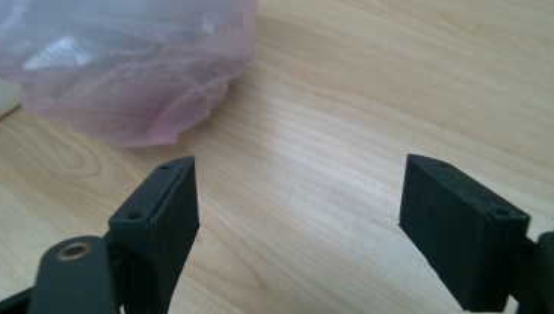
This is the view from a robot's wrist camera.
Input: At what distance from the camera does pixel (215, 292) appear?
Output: 5.9 in or so.
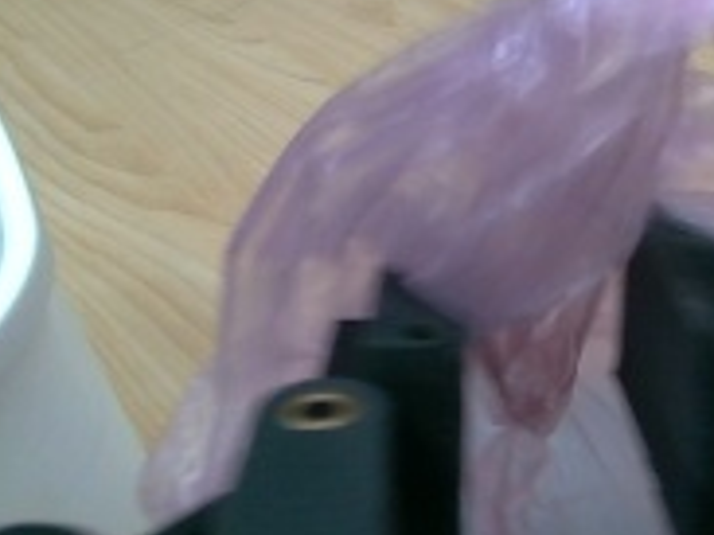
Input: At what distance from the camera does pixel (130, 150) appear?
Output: 17.4 in or so.
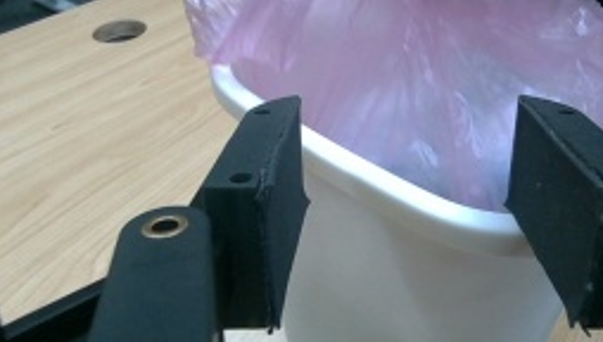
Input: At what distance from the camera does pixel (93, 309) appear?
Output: 2.9 in or so.
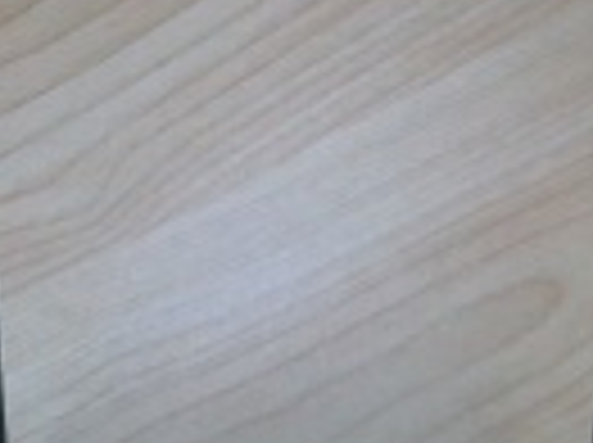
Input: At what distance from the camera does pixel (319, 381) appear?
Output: 6.1 in or so.
